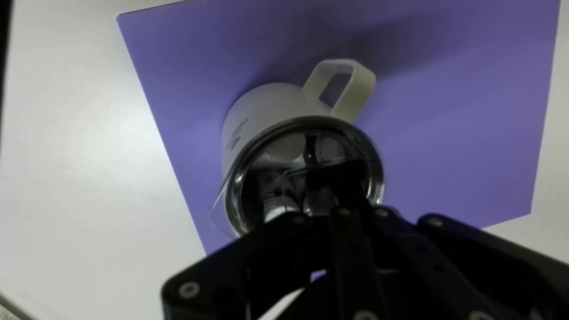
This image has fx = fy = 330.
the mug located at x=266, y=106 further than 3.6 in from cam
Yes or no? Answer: yes
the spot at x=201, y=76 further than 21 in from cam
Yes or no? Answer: no
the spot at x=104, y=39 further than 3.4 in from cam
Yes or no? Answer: yes
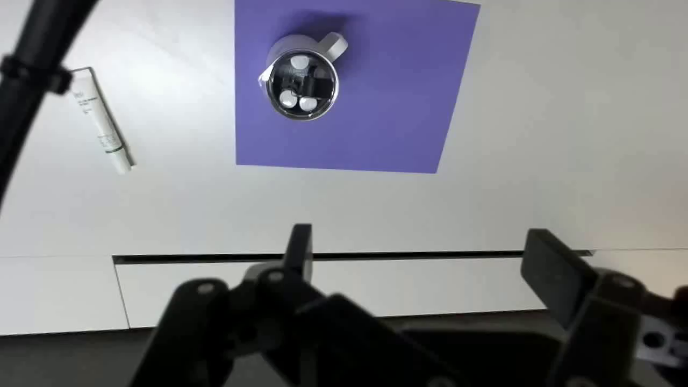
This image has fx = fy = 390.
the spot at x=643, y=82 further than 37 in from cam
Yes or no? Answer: no
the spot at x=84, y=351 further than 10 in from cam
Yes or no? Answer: yes
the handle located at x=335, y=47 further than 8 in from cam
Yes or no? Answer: yes
